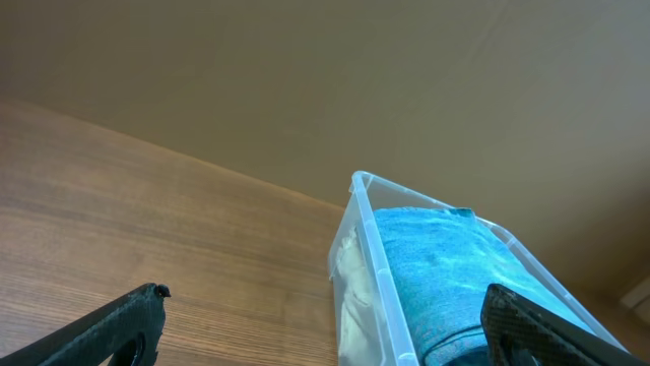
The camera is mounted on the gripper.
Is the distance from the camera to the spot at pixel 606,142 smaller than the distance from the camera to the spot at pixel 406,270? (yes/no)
No.
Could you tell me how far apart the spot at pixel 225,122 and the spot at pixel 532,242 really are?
About 70.4 cm.
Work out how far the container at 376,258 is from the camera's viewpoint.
About 28.8 cm.
